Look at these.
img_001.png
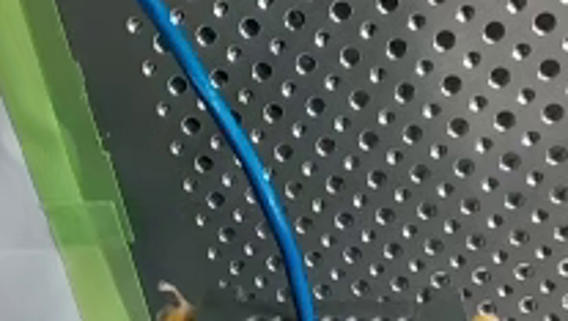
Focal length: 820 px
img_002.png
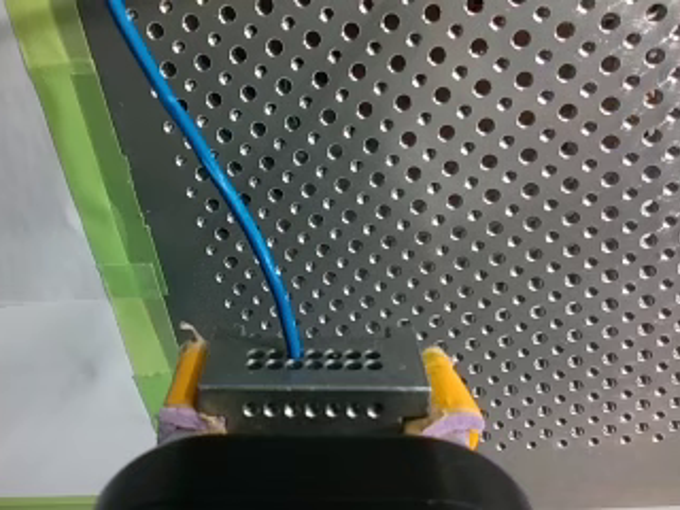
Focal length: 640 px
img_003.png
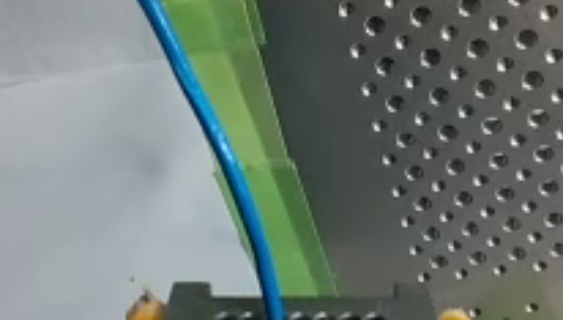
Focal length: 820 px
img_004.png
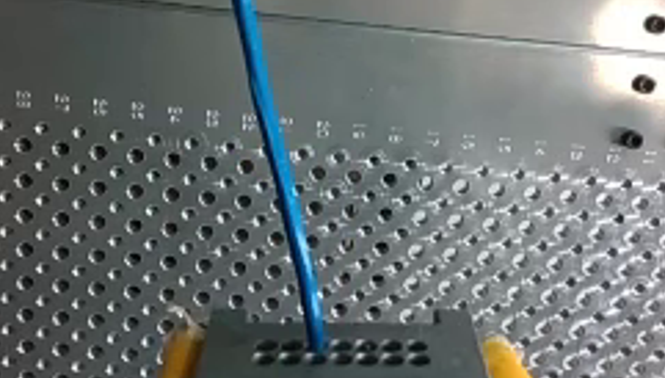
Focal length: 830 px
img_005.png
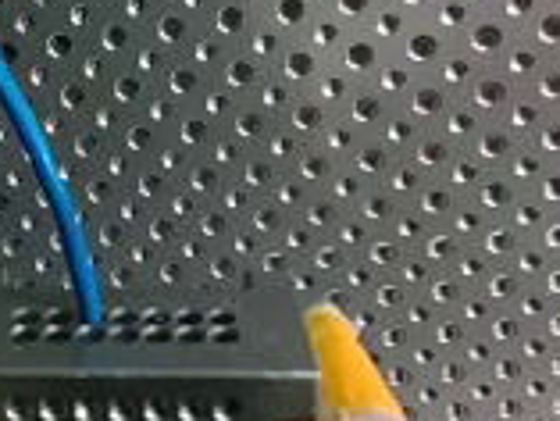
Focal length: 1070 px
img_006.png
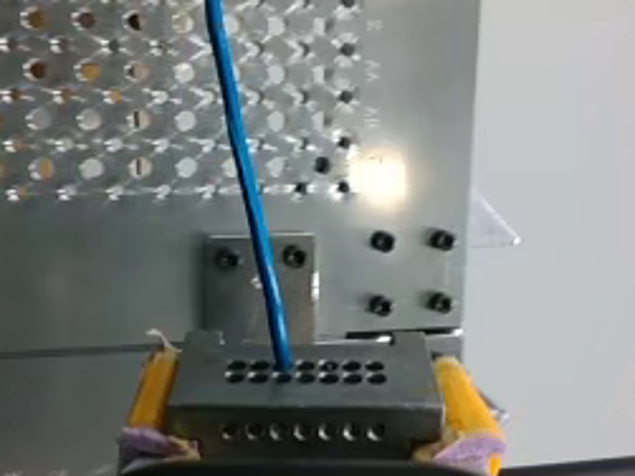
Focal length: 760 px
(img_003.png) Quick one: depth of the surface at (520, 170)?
About 15.3 inches.

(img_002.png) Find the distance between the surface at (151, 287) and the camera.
About 16.4 inches.

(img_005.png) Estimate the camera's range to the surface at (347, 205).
About 15.7 inches.

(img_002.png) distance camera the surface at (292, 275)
About 15.7 inches.

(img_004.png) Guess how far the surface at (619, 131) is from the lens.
About 17.8 inches.

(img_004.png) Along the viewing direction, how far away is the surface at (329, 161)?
About 18.0 inches.

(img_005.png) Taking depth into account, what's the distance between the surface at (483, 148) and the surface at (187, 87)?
About 4.1 inches.

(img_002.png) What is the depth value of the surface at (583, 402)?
About 16.7 inches.

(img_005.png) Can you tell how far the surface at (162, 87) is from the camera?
About 14.7 inches.

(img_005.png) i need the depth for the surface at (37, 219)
About 15.9 inches.

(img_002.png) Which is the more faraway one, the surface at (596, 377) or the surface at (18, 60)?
The surface at (596, 377).

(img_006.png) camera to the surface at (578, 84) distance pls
About 15.5 inches.

